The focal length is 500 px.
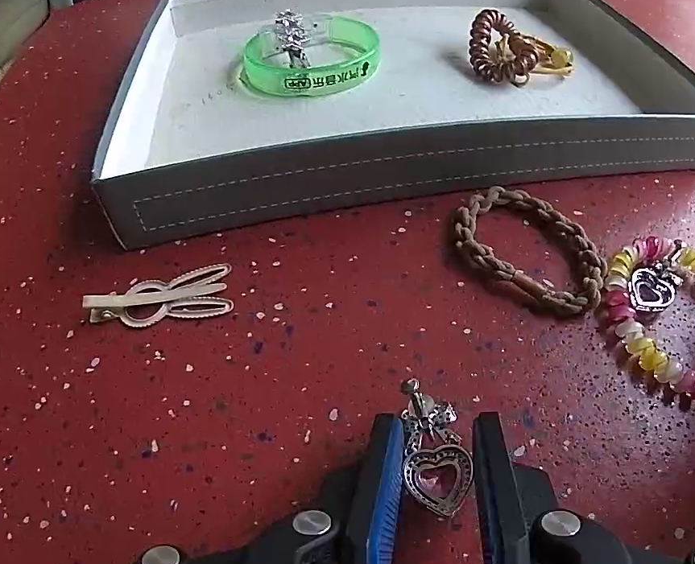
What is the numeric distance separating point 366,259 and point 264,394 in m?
0.06

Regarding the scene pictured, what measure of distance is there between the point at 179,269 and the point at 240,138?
0.241 ft

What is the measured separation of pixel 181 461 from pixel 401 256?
3.97 inches

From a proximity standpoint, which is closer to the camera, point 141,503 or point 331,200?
point 141,503

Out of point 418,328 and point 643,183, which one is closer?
point 418,328

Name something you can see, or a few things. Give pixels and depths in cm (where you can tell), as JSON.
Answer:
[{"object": "grey tray", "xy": [402, 162], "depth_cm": 17.4}, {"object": "silver heart pendant", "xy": [436, 475], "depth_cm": 12.4}, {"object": "brown coil hair tie", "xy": [502, 49]}, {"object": "pale hair clip", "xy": [164, 298], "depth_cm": 16.5}, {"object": "braided tan bracelet", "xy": [527, 254]}, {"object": "green bangle", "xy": [309, 61]}]

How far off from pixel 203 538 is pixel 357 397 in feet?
0.20

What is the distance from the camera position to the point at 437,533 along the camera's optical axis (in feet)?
0.38

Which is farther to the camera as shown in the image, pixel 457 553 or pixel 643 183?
pixel 643 183

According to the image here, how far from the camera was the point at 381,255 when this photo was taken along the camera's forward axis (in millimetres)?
176

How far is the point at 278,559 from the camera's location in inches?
2.74

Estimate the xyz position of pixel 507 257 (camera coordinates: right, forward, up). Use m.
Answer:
(0.058, 0.173, 0.009)

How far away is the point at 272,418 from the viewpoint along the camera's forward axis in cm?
14.0

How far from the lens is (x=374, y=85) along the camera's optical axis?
0.793 ft

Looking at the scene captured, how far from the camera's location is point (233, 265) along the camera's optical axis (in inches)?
6.92

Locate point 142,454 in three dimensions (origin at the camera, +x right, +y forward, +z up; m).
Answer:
(-0.063, 0.134, -0.050)

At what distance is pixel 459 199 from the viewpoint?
0.19 metres

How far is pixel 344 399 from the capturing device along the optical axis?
0.14 meters
